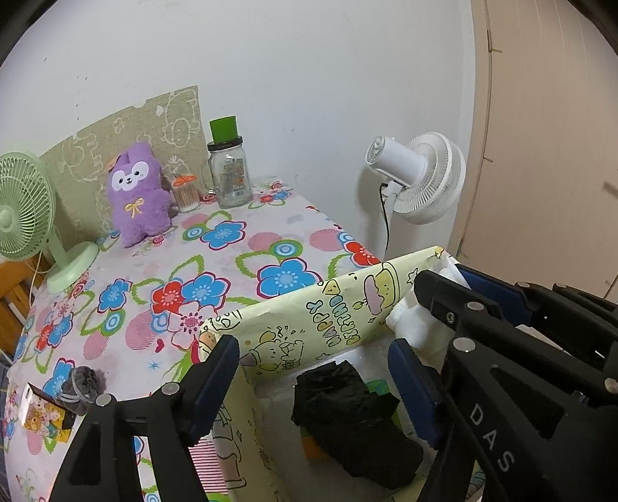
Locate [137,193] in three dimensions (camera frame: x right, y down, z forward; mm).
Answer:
(-338, -121, 406)

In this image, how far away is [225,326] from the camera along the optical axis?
0.143 metres

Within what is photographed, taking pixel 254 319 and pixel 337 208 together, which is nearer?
pixel 254 319

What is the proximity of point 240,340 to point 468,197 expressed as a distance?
3.884 ft

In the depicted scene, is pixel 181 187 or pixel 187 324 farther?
pixel 181 187

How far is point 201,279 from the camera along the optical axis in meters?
0.325

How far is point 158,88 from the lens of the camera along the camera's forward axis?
1.321 ft

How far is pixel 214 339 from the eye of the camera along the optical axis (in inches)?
5.37

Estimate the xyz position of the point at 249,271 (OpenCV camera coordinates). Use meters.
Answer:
(-0.080, 0.027, 0.331)

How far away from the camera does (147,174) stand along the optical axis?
0.424 m

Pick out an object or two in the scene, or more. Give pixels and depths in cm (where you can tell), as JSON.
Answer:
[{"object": "flowered tablecloth", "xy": [228, 274], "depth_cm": 33.1}, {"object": "green fan", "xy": [15, 208]}, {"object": "grey pouch", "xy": [78, 390]}, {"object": "purple plush", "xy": [138, 195], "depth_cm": 40.6}, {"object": "crumpled black plastic bag", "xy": [350, 420]}, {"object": "white fan", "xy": [423, 179], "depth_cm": 61.1}]

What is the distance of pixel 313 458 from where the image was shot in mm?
137

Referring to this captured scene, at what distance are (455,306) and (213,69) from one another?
63.2cm

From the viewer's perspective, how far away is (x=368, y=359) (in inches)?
7.73

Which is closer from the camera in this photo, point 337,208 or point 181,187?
point 181,187

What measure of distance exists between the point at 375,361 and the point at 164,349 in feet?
0.735

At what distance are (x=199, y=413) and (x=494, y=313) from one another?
0.111 m

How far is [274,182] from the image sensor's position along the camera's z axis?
60.4 centimetres
